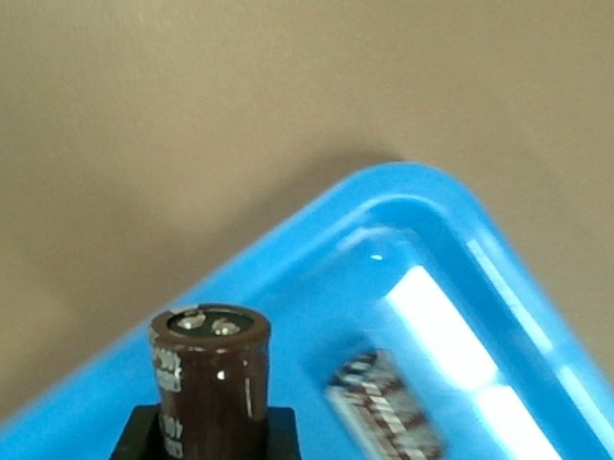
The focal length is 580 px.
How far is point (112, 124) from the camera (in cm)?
24.2
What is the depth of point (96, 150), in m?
0.243
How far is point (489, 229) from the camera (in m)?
0.211
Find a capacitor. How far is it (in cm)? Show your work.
Location: (209, 451)
Endpoints: (163, 440), (266, 440)
Size in pixels = 266 - 163 = 103 px
True size ≈ 2.4 cm
Depth = focal length · true size / size in pixels = 580 · 2.4 / 103 = 13.5 cm
